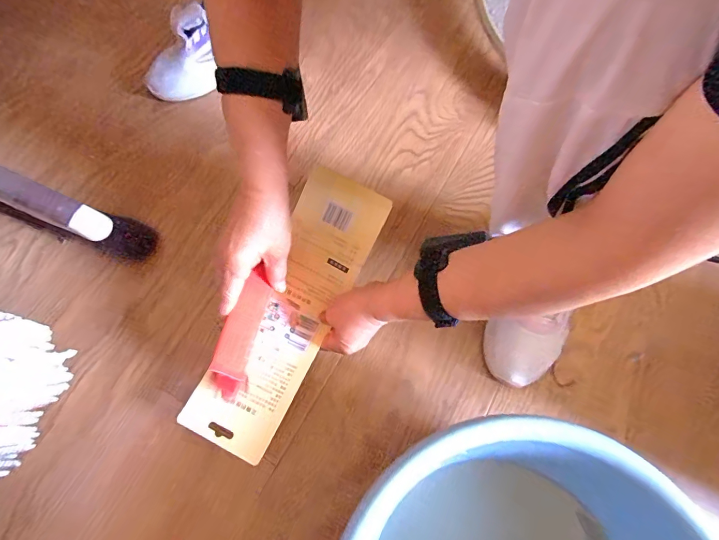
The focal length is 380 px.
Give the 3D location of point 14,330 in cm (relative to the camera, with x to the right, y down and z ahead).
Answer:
(-28.3, 5.0, 30.6)

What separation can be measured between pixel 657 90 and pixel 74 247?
2.181 feet

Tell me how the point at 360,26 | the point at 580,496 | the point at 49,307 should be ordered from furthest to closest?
the point at 360,26
the point at 49,307
the point at 580,496

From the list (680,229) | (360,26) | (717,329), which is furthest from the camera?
(360,26)

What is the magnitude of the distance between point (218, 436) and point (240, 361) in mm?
99

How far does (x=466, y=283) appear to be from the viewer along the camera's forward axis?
33.8 cm

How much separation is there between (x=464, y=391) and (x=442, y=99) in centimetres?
49.2

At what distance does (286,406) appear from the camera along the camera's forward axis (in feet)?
1.432

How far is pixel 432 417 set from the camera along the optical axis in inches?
19.19

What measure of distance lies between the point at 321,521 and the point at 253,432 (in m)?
0.132

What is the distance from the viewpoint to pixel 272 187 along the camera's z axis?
1.186ft

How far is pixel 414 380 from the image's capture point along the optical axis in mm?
496

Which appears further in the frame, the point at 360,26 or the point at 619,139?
the point at 360,26

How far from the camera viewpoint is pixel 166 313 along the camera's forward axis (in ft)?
1.694

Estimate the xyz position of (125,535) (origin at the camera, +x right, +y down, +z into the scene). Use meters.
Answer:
(-0.263, 0.298, 0.420)

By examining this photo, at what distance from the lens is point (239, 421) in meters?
0.428

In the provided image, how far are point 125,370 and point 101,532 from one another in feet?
0.587

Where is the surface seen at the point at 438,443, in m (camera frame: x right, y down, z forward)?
(0.071, 0.157, 0.348)

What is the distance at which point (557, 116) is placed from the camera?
0.754 feet

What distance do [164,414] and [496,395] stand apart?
0.422 metres

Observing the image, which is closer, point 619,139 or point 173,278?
point 619,139

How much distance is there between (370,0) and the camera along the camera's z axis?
0.766m
